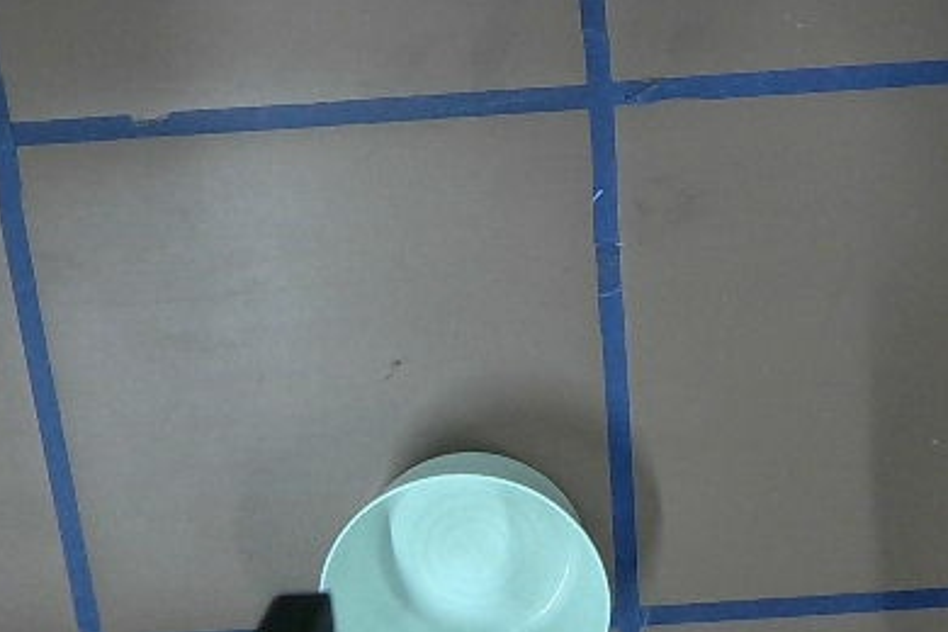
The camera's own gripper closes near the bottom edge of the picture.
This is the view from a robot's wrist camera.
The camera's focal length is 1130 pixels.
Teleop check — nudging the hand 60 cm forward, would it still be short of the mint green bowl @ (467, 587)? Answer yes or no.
No
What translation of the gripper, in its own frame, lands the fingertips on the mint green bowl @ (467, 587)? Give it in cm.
6.7 left, 15.0 down, 32.9 forward
